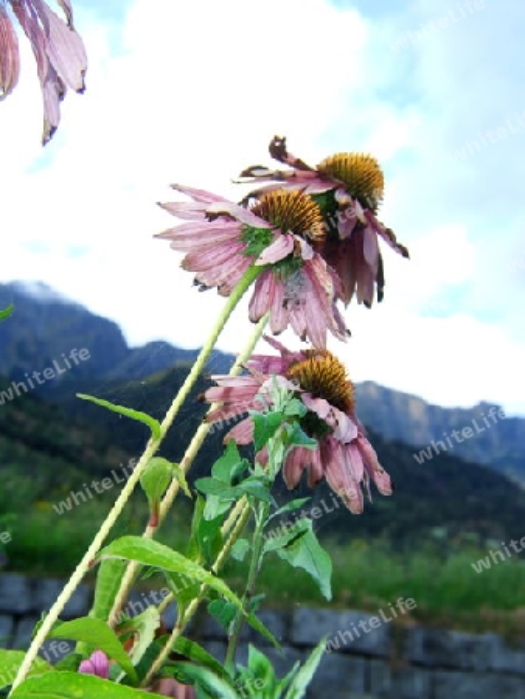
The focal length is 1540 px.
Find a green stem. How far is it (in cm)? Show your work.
Position in the image: (134, 479)
Edge pixels: (10, 693), (255, 267)
Size in the image = √((255 - 10)² + (693 - 267)²) = 491 px
Actual size ≈ 19.9 cm
Distance from the camera = focal length × actual size / size in the image = 1540 × 19.9 / 491 = 62.4 cm
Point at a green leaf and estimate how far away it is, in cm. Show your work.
Position in the image: (165, 561)
Edge pixels: (114, 541), (239, 600)
Size in the image = √((239 - 114)² + (600 - 541)²) = 138 px
Actual size ≈ 5.2 cm
Distance from the camera = focal length × actual size / size in the image = 1540 × 5.2 / 138 = 58.0 cm
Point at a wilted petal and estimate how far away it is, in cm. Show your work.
Position in the image: (375, 466)
Edge pixels: (359, 435), (389, 494)
Size in the image = √((389 - 359)² + (494 - 435)²) = 66 px
Actual size ≈ 3.0 cm
Distance from the camera = focal length × actual size / size in the image = 1540 × 3.0 / 66 = 70.0 cm
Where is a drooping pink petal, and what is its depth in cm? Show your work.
Position in the image: (340, 474)
Edge pixels: (326, 437), (358, 513)
Size in the image = √((358 - 326)² + (513 - 437)²) = 82 px
Actual size ≈ 3.7 cm
Distance from the camera = focal length × actual size / size in the image = 1540 × 3.7 / 82 = 69.5 cm
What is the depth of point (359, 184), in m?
0.762
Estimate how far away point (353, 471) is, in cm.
70.1
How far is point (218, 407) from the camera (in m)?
0.672
